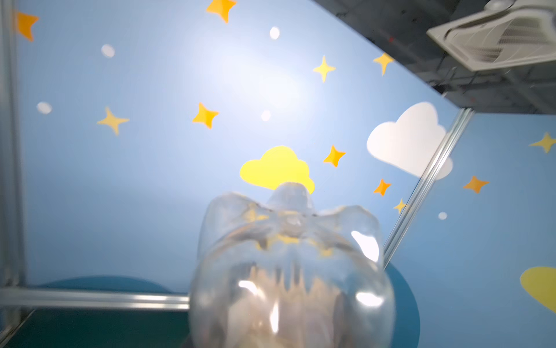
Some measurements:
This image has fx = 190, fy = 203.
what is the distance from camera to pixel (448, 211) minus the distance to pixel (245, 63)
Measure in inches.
~8.7 inches.
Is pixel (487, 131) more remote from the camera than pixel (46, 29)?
Yes.
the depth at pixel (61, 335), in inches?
~19.3 inches.
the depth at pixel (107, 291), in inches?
~21.5 inches.
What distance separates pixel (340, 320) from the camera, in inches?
~2.8 inches.
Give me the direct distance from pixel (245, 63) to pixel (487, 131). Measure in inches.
~30.2 inches.
